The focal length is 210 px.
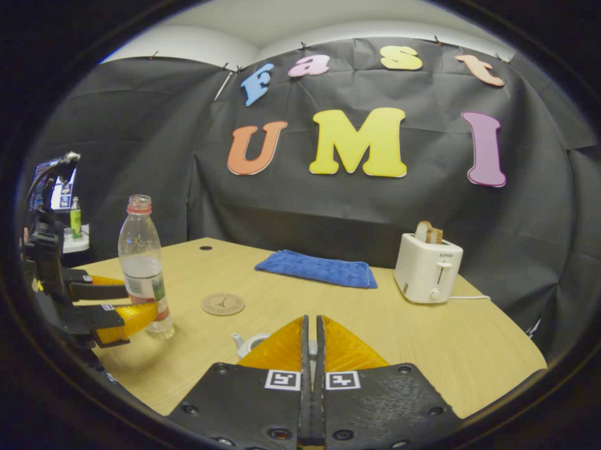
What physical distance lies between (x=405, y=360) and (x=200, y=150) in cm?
132.7

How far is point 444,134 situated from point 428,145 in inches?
3.34

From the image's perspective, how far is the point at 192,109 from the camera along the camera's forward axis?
36.91 inches

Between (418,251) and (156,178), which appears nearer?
(418,251)

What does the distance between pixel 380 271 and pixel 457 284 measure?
0.935 ft

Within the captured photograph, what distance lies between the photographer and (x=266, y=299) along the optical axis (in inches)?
16.82

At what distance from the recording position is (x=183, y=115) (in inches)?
35.43

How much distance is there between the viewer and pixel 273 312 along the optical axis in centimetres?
37.1

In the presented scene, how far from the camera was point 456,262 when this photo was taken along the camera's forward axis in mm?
346

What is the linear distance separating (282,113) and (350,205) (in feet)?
2.02

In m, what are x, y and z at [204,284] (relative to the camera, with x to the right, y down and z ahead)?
(-0.254, 0.173, 0.457)

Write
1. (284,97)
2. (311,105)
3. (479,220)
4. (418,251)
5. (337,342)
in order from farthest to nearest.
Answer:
(284,97) → (311,105) → (479,220) → (418,251) → (337,342)

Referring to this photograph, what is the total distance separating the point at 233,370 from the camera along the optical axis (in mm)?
62

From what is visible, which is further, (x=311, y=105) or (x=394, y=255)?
(x=311, y=105)

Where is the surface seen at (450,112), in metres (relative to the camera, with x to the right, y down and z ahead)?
(0.515, -0.466, 0.440)

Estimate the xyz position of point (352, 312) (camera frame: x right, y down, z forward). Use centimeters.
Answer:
(10.9, 21.4, 37.9)

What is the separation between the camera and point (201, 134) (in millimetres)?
1024

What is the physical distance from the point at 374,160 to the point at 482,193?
40.2cm

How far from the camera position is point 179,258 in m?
0.62

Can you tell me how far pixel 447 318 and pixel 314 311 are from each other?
1.008 ft

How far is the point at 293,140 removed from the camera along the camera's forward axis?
0.79m

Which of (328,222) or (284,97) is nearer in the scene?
(328,222)

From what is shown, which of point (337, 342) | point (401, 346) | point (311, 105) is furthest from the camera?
point (311, 105)
